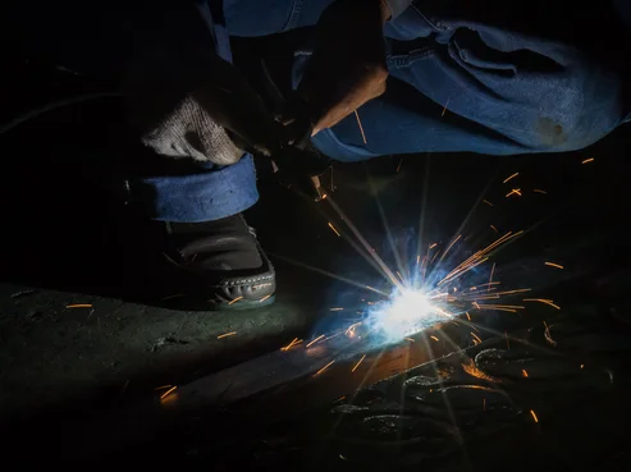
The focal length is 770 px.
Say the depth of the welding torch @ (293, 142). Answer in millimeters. 831 millimeters
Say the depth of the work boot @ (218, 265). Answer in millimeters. 1054 millimeters
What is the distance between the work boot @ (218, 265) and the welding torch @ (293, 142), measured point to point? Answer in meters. 0.29 meters
